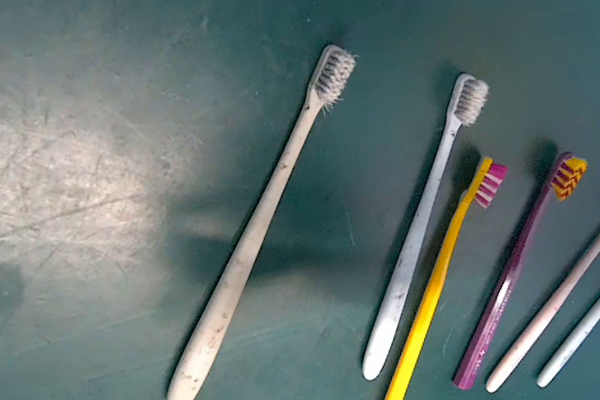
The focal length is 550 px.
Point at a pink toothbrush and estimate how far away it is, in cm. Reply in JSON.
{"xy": [569, 167], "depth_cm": 33.4}
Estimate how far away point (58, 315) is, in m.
0.226
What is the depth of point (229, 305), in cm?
26.4
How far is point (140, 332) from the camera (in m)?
0.251
